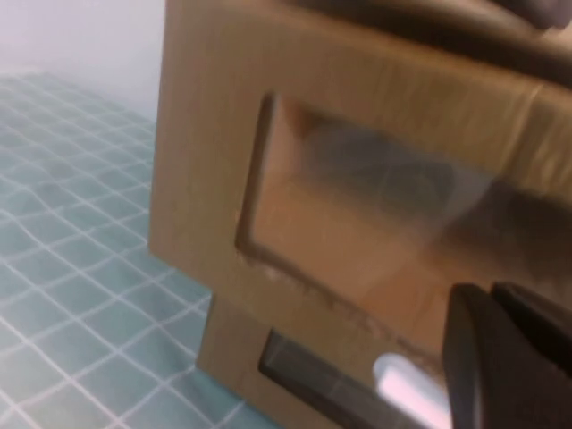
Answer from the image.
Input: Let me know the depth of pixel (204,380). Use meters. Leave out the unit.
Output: 0.362
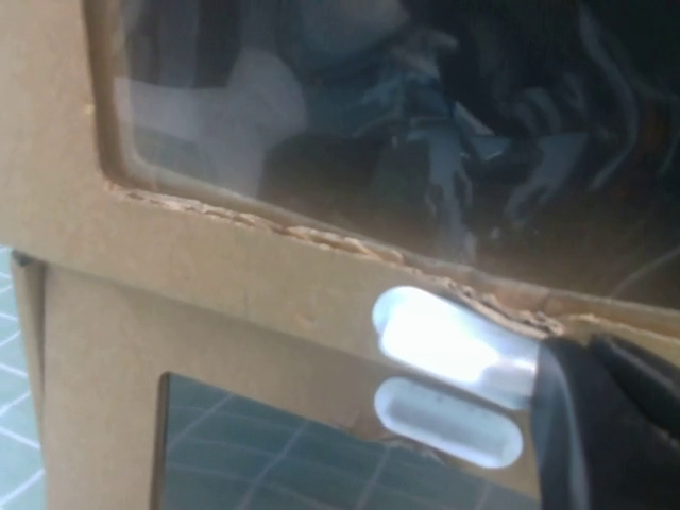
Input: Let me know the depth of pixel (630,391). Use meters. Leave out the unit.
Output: 0.085
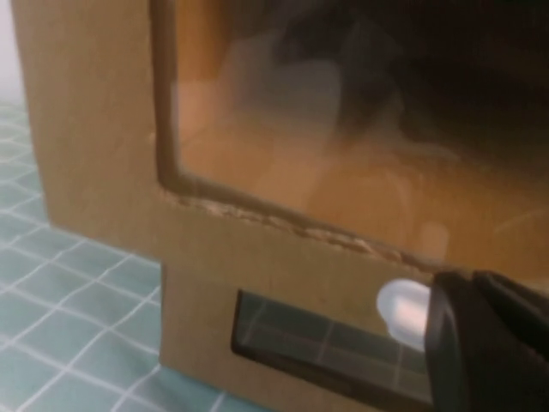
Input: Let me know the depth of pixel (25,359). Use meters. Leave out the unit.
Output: 0.299
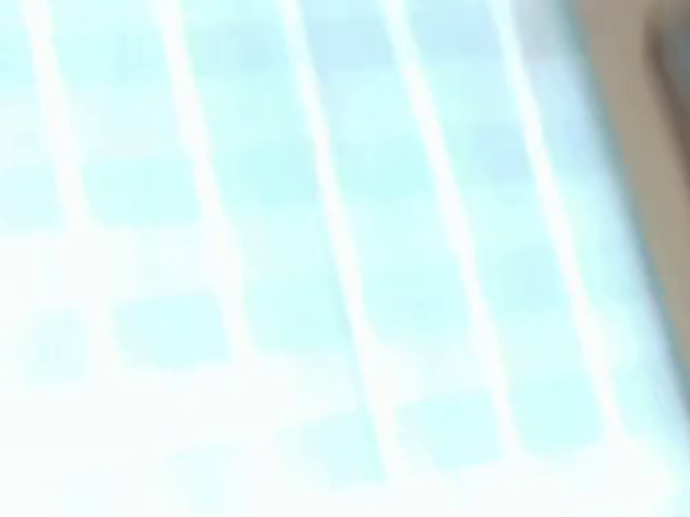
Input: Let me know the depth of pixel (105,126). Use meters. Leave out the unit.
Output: 0.358
